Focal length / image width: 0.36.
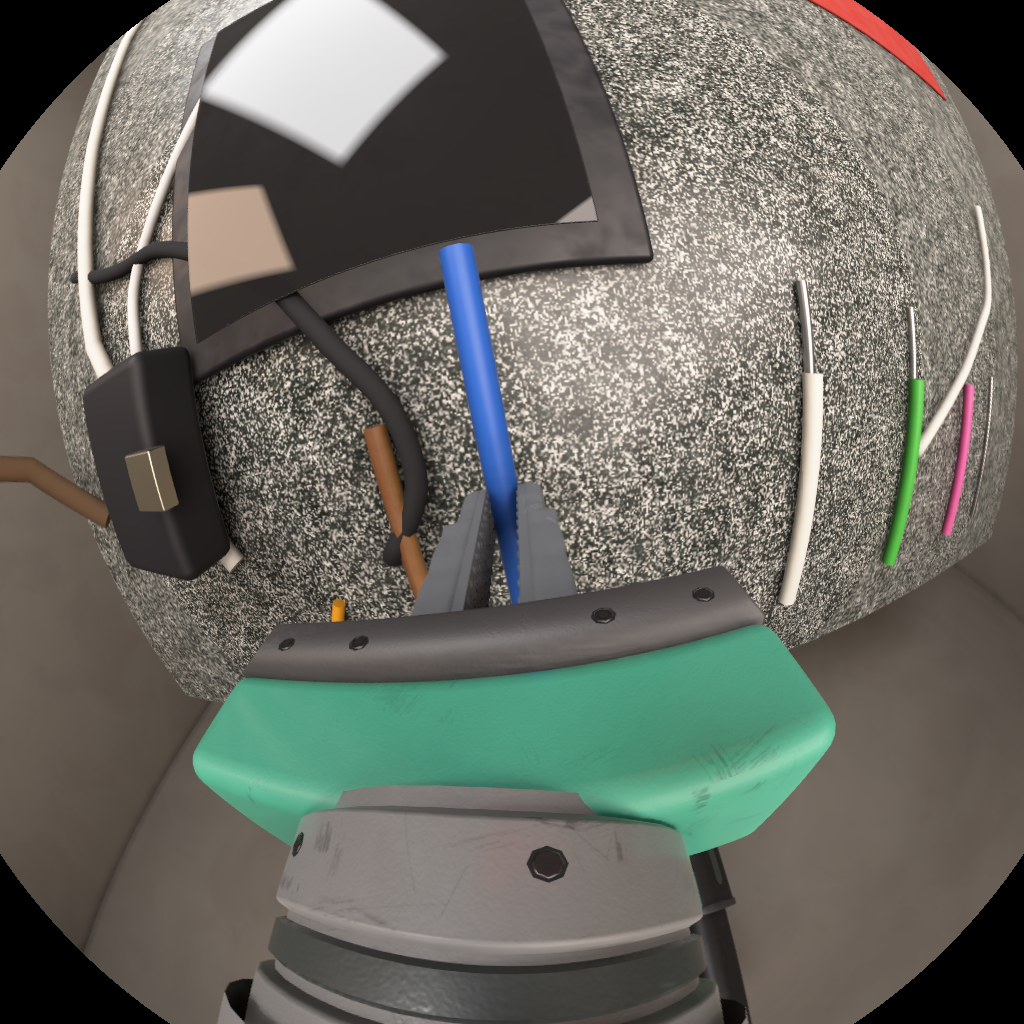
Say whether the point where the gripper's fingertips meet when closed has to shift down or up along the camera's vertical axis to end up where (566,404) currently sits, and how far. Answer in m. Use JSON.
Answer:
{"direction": "up", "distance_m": 0.084}

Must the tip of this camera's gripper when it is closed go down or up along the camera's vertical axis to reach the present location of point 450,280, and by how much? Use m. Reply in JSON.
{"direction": "up", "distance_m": 0.099}

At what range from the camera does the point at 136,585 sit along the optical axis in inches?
14.36

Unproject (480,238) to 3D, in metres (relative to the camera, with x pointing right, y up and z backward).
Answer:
(-0.023, 0.200, -0.220)

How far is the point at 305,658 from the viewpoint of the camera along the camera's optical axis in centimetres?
6.7

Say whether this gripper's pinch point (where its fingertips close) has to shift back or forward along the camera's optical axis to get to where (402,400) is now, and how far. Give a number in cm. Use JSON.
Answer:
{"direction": "forward", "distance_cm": 9.5}

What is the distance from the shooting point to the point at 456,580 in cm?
10.8

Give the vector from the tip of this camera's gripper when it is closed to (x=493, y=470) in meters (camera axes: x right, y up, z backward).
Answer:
(-0.006, 0.018, 0.014)

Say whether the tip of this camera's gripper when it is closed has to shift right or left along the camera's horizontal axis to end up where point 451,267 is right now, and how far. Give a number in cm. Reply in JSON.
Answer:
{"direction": "left", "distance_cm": 2.3}

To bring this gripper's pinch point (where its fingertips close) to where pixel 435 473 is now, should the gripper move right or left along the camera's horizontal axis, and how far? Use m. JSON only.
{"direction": "left", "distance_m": 0.061}

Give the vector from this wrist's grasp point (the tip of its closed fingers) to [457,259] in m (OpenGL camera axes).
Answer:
(-0.021, 0.108, 0.052)

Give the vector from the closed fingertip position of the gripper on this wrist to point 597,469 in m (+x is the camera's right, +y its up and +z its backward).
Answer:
(0.074, 0.034, -0.118)

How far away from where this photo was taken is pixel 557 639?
2.50 inches

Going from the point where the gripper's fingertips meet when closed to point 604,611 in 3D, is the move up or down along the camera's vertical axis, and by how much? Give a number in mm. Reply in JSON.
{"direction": "down", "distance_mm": 20}

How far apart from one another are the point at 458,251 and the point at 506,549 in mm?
145

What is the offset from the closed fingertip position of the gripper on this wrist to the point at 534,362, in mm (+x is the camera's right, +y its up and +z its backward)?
(20, 114, -84)

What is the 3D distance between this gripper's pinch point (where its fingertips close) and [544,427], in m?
0.127

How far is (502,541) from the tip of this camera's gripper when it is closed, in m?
0.017
